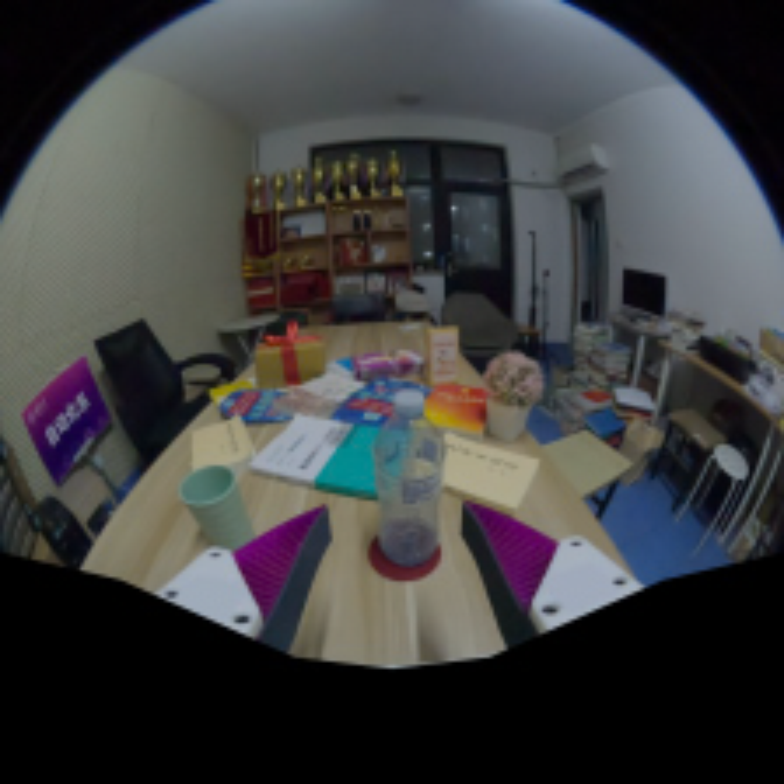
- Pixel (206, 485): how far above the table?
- 3 in
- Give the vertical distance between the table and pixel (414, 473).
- 6 in
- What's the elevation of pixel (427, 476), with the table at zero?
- 6 in
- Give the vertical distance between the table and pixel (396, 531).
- 3 in
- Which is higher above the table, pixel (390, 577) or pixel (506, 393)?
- Pixel (506, 393)
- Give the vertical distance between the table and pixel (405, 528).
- 3 in
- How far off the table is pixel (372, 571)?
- 0 in
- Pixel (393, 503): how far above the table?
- 4 in
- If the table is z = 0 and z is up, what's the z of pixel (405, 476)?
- 6 in
